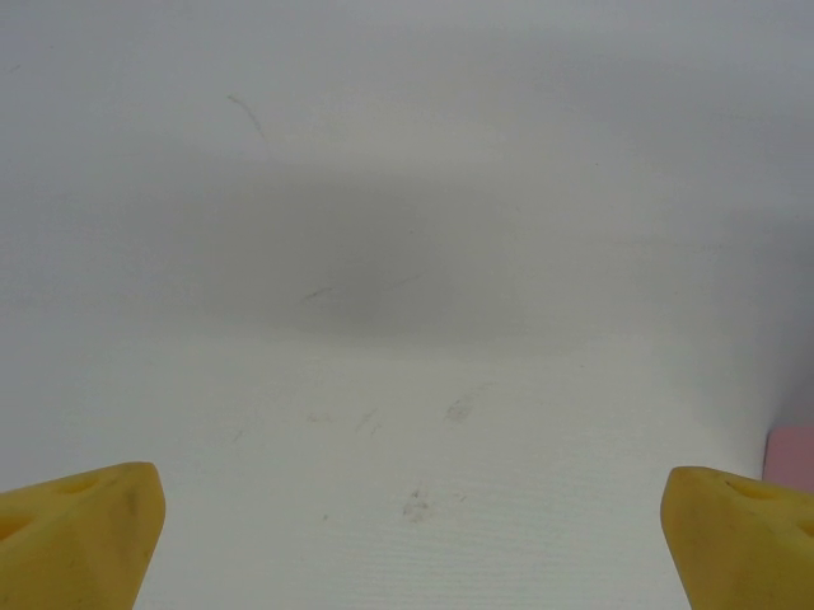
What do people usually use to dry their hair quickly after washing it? A hairdryer
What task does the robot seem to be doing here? No clear task can be made out, as the gripper is just over a mostly bare white surface with nothing held.
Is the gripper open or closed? The gripper is open, with its two fingers far apart.
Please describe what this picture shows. Two yellow gripper fingers reach in from the lower corners over a scuffed white surface, with part of a pink object at the right edge.
Does the spot at x=791, y=451 appear on the left or right relative to the tool tip? Right.
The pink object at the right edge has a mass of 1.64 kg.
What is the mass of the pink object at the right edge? Its mass is 1.64 kg.
